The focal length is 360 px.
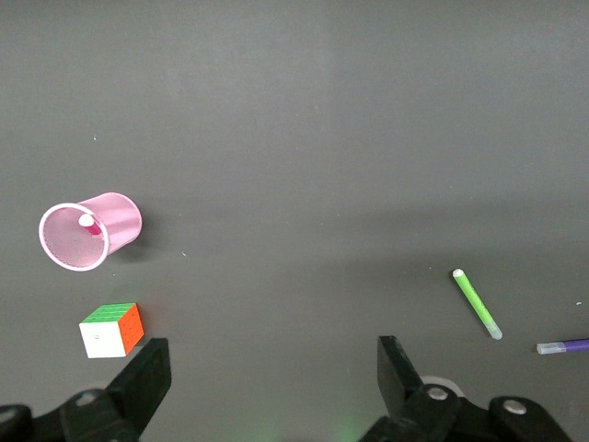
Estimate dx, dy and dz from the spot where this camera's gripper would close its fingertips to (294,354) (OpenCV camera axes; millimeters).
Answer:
(6, 150, 420)

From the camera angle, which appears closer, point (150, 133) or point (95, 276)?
point (150, 133)

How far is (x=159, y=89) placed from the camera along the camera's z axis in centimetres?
48.5

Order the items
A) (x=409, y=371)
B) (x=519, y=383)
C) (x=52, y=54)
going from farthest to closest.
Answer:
(x=519, y=383) → (x=52, y=54) → (x=409, y=371)

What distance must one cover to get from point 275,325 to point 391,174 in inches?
11.61

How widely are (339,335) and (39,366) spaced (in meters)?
0.528

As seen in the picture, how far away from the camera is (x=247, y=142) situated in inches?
19.59

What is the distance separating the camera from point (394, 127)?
481 millimetres

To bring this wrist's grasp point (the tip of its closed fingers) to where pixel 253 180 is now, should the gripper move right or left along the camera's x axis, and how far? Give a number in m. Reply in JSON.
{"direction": "left", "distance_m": 0.052}

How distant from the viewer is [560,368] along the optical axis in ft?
1.846

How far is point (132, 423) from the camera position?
0.122 metres

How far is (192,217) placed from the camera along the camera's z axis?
53.2 cm

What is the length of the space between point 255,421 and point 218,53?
1.951 feet

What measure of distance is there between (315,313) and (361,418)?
216 millimetres

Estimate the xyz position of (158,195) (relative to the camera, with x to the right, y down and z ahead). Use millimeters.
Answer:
(-205, -43, 526)

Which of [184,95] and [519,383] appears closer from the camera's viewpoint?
[184,95]

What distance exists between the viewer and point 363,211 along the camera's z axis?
1.687ft

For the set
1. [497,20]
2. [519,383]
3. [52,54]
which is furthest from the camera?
[519,383]

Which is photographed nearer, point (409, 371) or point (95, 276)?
point (409, 371)

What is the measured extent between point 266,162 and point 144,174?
180 mm

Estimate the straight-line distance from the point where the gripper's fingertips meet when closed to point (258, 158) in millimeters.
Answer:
375

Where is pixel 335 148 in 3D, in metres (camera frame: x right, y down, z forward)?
(0.053, -0.105, 0.493)

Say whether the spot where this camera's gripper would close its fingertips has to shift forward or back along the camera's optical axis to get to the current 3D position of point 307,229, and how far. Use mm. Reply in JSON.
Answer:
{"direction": "forward", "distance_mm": 362}

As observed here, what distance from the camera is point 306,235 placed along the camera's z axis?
52.9 centimetres

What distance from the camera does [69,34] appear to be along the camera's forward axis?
0.473 m

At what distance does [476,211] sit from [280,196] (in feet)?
0.919

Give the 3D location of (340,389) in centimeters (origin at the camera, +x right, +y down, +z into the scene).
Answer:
(7.3, 27.8, 59.8)
